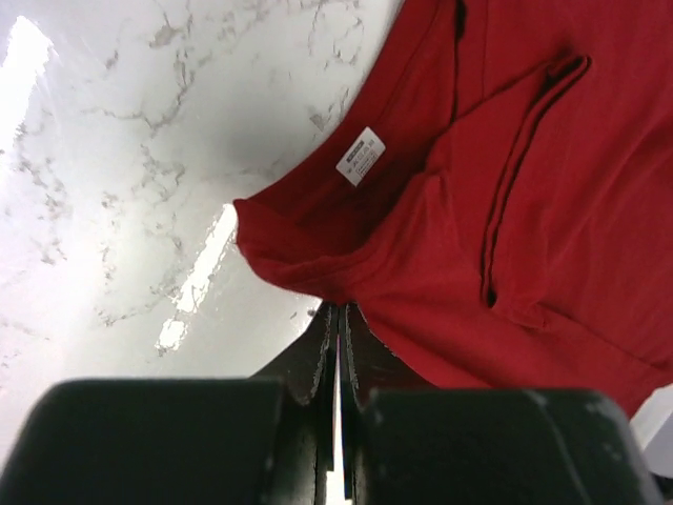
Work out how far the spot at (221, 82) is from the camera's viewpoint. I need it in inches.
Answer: The depth is 6.8 in.
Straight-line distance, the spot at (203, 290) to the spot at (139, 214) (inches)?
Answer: approx 2.0 in
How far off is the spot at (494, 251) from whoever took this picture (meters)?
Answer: It's 0.280 m away.
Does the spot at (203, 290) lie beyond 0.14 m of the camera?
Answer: yes
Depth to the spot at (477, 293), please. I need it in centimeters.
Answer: Its depth is about 29.2 cm.
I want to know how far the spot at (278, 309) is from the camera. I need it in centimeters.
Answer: 23.4 cm from the camera.
